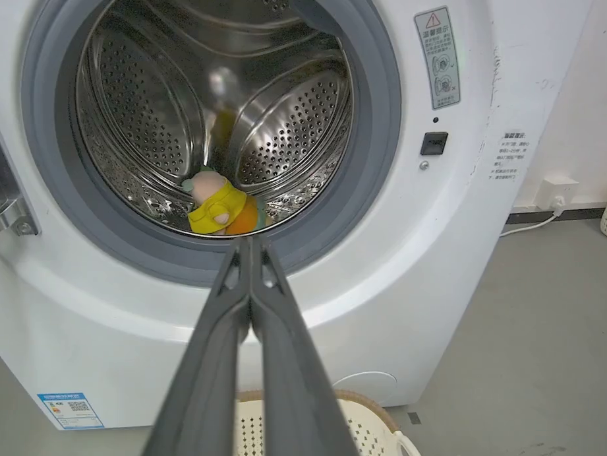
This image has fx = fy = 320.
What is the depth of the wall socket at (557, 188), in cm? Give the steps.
Real size ≈ 10.8 cm
Edge pixels: (549, 210), (563, 176)
Size in pixels = √((563 - 549)² + (210 - 176)²) = 37 px
Depth = focal length · real size / size in pixels = 320 · 10.8 / 37 = 93.4 cm
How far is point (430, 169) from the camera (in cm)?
32.2
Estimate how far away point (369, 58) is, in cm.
26.1
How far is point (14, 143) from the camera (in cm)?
28.6
